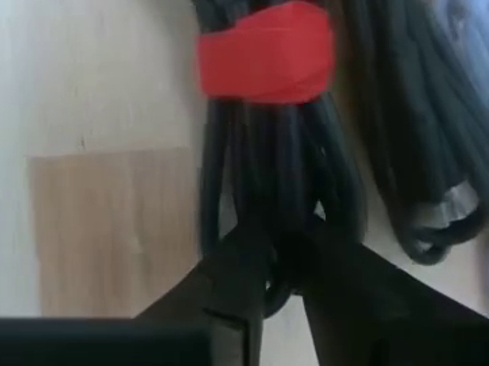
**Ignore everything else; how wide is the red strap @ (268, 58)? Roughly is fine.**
Roughly 2 cm

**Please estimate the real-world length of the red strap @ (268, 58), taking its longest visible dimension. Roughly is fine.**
Roughly 3 cm

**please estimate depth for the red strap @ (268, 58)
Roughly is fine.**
Roughly 9 cm

